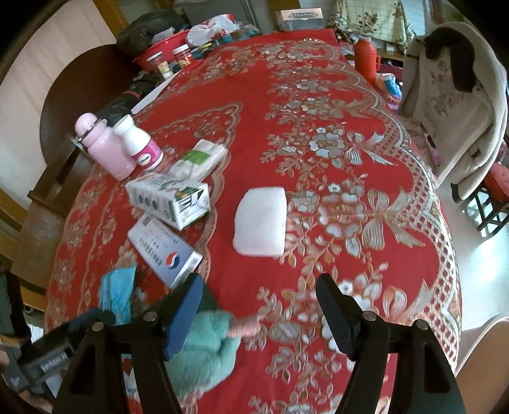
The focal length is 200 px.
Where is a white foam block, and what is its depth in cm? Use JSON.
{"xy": [260, 216], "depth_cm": 16.4}
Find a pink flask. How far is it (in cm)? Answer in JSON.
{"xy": [105, 147], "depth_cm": 25.7}
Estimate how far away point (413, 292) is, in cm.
12.4
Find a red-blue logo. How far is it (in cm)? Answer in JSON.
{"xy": [174, 259], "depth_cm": 18.2}
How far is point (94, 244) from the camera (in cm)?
27.2
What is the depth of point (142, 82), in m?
0.759
